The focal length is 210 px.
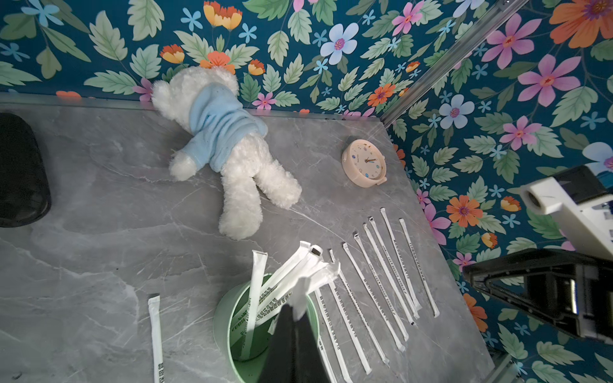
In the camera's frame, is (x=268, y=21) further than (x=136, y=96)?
No

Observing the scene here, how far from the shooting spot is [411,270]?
21.46 inches

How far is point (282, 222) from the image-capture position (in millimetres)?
450

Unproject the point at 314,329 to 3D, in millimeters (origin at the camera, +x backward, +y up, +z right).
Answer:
(-254, -152, 22)

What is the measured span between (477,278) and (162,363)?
16.12 inches

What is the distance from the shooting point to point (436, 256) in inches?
23.84

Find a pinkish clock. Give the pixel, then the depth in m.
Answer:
(364, 161), 0.590 m

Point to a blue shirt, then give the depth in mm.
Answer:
[229,142], 353 mm

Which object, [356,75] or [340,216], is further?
[356,75]

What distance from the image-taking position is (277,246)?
1.394 feet

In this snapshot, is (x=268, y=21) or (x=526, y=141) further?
(x=526, y=141)

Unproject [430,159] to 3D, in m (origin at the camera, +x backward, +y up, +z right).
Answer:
(-0.693, 0.102, 0.436)

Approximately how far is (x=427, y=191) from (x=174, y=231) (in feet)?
2.42

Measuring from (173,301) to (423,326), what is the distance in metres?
0.53

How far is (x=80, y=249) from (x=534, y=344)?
0.97 metres

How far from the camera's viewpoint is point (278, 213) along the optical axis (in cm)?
45.6

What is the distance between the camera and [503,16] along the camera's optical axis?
0.50m

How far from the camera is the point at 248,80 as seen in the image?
0.47 metres

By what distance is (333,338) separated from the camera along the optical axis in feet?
1.30
